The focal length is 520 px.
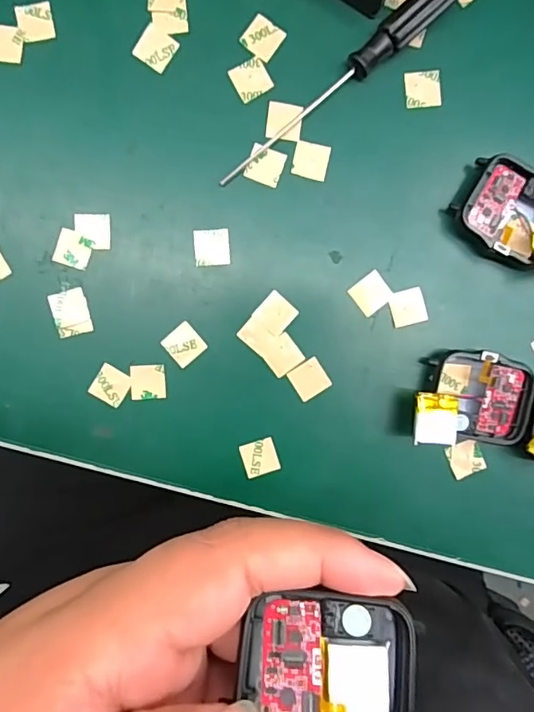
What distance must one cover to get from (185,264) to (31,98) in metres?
0.099

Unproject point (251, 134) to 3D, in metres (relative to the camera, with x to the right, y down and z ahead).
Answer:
(-0.007, -0.098, 0.228)

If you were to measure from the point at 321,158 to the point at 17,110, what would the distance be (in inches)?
5.34

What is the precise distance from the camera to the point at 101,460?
23.5 cm

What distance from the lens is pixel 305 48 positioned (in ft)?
0.745

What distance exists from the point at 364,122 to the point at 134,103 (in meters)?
0.102

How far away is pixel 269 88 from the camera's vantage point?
227 mm

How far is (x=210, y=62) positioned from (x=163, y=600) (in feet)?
0.697

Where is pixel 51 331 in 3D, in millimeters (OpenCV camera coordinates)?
(-96, -11, 229)

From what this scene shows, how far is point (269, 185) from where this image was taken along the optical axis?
0.230 metres

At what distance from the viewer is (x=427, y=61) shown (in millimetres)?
230

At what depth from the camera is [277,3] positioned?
22.6 centimetres

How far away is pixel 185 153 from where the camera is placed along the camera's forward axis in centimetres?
22.9

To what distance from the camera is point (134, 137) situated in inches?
8.96

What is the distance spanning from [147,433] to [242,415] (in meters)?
0.044

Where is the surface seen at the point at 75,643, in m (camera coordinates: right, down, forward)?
(-0.041, 0.061, 0.112)

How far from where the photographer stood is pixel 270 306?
0.233 m

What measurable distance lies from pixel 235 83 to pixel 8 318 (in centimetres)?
14.4
